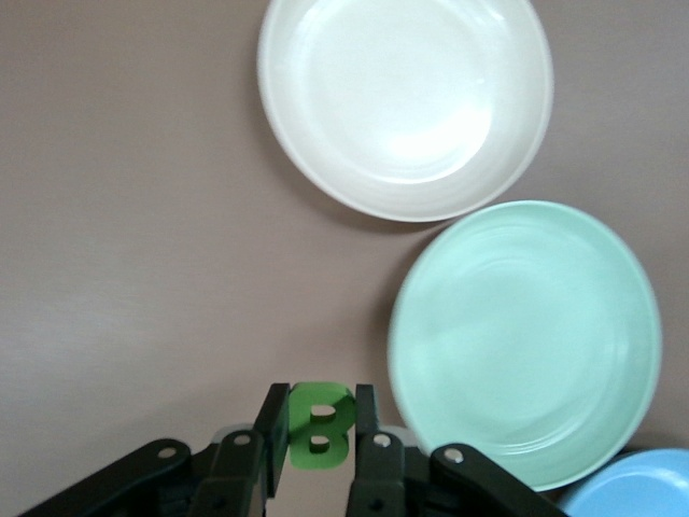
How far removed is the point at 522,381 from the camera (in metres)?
0.302

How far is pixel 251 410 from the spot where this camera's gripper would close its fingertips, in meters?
0.134

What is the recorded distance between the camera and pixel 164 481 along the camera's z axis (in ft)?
0.336

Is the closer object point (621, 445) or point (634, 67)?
point (621, 445)

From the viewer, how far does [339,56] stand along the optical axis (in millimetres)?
287

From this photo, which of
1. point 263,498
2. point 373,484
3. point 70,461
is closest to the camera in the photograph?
point 373,484

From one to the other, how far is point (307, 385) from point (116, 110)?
0.230 meters

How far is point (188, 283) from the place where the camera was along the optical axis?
0.275 metres

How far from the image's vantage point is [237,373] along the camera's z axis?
0.279 m

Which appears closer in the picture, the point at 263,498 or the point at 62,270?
the point at 263,498

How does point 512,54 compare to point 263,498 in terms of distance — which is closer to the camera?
point 263,498

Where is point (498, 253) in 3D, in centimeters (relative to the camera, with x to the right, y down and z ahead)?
(10.9, -0.7, 30.0)

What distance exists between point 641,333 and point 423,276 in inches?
6.69

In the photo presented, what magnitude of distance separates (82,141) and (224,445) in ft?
0.792

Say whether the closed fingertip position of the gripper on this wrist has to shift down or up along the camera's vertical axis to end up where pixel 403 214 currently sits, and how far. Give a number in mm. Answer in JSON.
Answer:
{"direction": "up", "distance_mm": 94}

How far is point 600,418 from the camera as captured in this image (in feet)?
0.993

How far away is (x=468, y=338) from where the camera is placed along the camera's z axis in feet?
0.977

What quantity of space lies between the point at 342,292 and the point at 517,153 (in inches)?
6.21

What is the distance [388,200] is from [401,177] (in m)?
0.023

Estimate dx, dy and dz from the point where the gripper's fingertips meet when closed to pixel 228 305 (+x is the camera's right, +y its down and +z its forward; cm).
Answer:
(-6.9, -3.4, 11.5)

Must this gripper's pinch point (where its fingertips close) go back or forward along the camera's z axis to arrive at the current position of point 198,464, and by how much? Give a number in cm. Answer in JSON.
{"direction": "back", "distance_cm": 5.1}

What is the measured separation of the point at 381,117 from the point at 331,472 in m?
0.249

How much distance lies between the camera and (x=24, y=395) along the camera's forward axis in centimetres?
25.9

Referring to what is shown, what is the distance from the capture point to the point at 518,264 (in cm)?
30.3

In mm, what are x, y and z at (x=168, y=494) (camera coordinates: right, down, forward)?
(-45, 58, 104)

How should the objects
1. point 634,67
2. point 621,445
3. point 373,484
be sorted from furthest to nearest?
point 634,67 → point 621,445 → point 373,484

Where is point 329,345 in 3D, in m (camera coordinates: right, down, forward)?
(-0.012, 0.057, 0.289)
